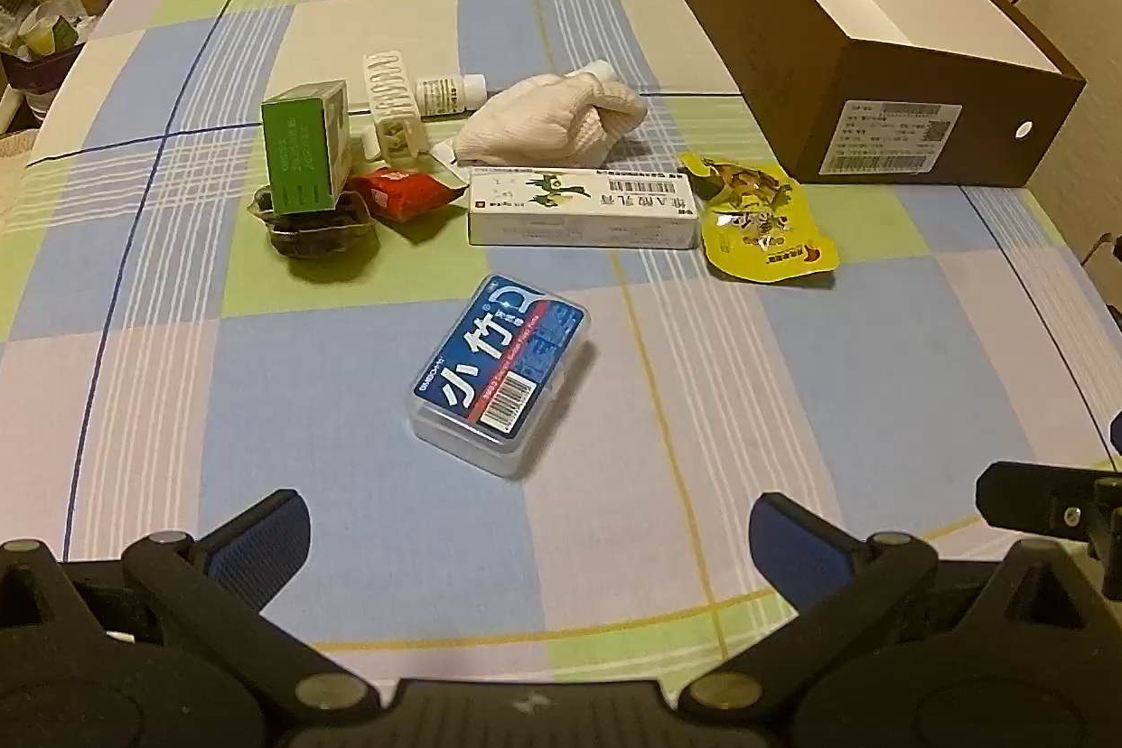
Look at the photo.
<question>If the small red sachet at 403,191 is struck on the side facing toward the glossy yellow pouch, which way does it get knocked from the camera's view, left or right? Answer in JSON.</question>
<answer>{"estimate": "left"}</answer>
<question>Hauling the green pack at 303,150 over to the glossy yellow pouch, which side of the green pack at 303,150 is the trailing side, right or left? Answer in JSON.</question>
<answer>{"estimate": "left"}</answer>
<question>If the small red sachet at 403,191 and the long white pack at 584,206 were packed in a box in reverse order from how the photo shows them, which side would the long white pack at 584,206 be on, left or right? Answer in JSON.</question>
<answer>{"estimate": "left"}</answer>
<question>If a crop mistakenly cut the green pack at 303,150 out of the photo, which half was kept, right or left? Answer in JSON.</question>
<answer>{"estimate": "right"}</answer>
